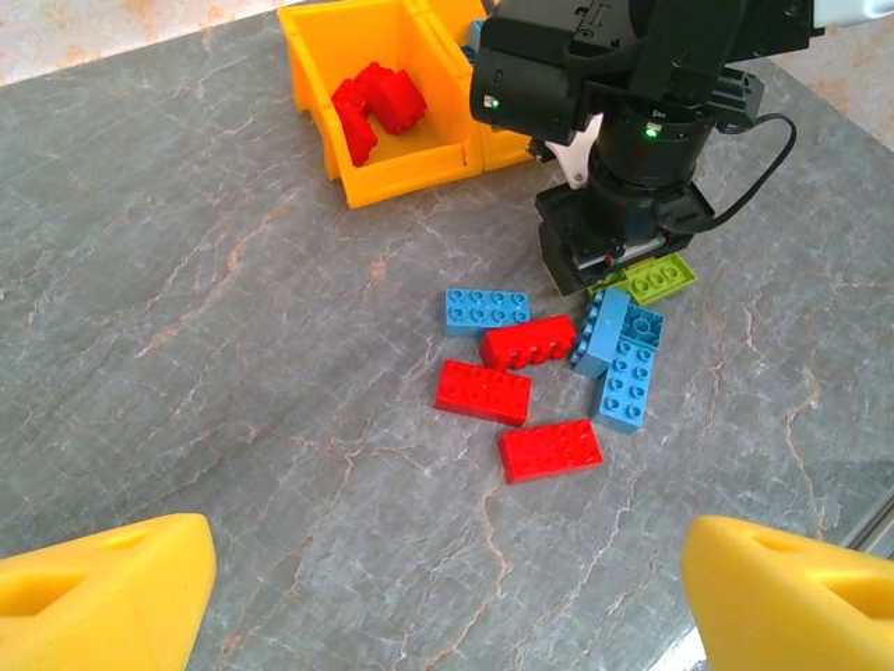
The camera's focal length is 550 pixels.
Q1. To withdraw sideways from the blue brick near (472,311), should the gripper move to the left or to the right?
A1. left

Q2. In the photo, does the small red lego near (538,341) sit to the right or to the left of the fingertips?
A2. right

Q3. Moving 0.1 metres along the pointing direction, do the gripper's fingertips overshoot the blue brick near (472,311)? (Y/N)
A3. N

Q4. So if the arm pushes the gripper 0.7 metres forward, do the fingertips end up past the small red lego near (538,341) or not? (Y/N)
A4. Y

